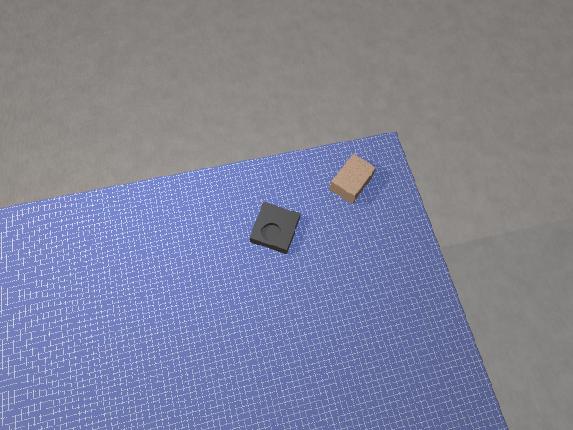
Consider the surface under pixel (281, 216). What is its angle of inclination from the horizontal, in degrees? 0
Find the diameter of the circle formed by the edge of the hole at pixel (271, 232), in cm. 3.6
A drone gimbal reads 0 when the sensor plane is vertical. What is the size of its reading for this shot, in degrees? 66
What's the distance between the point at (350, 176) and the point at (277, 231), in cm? 17.0
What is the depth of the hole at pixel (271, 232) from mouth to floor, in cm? 0.9
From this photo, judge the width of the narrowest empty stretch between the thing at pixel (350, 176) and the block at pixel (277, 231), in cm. 8.3
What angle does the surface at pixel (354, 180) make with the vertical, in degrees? 90
